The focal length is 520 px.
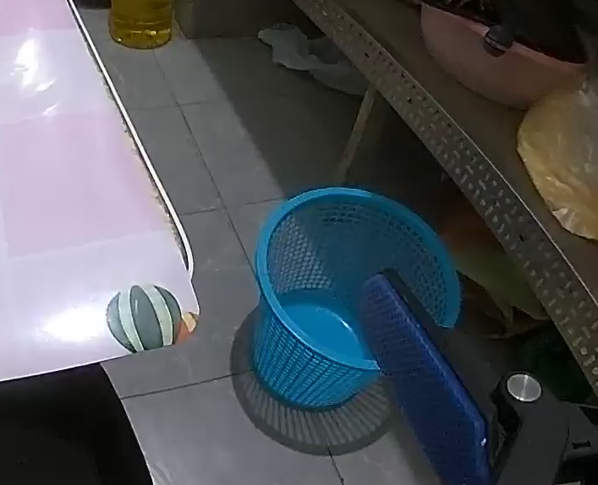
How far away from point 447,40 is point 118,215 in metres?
0.504

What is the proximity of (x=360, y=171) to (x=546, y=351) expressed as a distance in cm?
40.4

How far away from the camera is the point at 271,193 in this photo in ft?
3.022

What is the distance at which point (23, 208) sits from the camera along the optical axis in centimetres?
19.9

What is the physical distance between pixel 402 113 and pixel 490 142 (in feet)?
0.451

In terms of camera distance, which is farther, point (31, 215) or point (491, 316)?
point (491, 316)

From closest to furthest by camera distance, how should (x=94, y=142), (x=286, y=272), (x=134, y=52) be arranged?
(x=94, y=142) < (x=286, y=272) < (x=134, y=52)

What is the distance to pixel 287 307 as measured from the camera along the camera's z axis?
0.747 m

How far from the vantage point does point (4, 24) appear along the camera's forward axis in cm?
28.5

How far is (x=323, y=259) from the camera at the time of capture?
725 mm

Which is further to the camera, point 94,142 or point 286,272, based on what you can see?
point 286,272

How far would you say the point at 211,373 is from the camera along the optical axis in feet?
2.229

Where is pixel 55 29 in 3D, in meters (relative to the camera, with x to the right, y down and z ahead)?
(-0.159, -0.141, 0.296)

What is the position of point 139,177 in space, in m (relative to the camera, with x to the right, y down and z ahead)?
(-0.075, -0.031, 0.236)

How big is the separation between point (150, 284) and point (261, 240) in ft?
1.209

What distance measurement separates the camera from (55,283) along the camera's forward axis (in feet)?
0.605

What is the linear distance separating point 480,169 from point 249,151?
54.4cm

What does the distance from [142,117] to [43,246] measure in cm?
84.4

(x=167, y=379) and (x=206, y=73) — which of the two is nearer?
(x=167, y=379)

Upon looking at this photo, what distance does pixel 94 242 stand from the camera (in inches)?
7.96

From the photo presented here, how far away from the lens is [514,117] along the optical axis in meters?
0.574

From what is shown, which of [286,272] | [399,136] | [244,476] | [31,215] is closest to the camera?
[31,215]

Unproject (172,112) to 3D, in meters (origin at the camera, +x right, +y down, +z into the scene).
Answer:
(-0.254, -0.262, 1.000)
